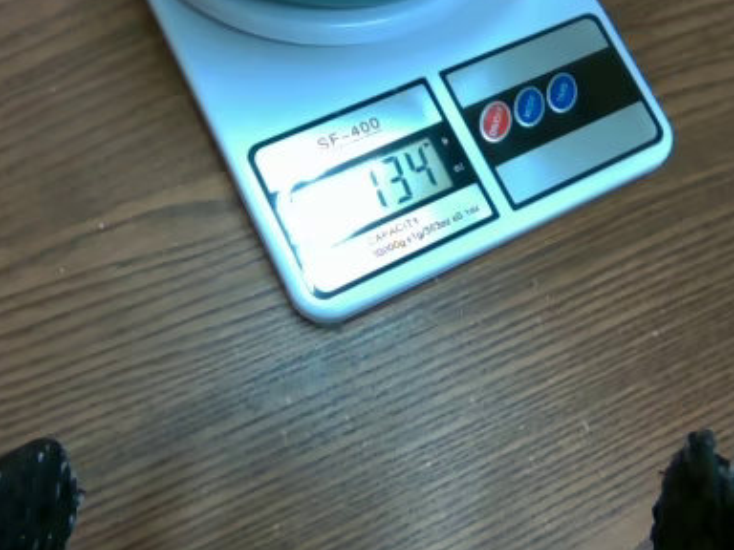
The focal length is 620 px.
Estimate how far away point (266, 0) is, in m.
0.202
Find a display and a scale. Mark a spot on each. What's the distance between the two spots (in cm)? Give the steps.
Display: pixel (379, 188), depth ≈ 20.6 cm
Scale: pixel (429, 119), depth ≈ 21.4 cm
Difference across the image ≈ 3.0 cm
Depth difference = 21.4 - 20.6 = 0.8 cm
Straight-line distance = √(difference across the image² + depth difference²) = √(3.0² + 0.8²) = 3.1 cm
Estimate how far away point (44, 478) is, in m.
0.087
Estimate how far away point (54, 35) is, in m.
0.234
